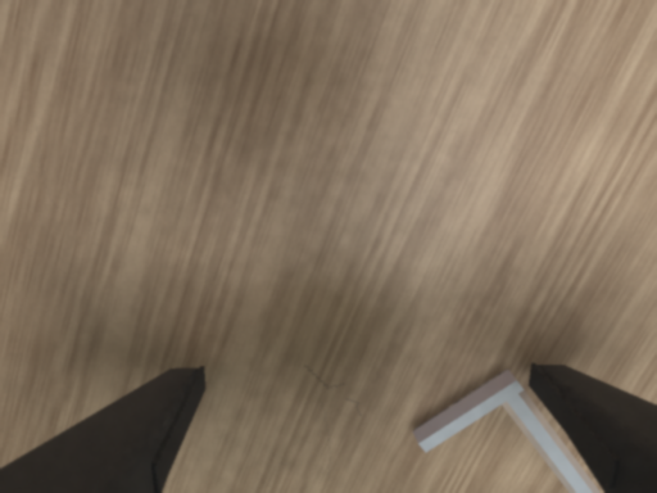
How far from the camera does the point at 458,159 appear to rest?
92 millimetres

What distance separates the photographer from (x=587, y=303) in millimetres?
101

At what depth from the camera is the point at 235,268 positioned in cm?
9.7

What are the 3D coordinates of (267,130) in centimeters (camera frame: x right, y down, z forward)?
(-1.2, -2.3, 9.0)

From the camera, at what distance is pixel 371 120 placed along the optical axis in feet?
0.29

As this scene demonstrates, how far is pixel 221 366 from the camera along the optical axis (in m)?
0.10

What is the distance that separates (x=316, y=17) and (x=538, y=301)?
7.4 cm

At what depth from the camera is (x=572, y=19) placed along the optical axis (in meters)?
0.09

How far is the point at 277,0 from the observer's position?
8.4 centimetres

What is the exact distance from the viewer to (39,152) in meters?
0.09

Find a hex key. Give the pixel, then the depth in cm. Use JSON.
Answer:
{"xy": [520, 414], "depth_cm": 10.2}

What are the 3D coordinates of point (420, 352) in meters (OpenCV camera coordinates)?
(0.021, 0.024, 0.103)
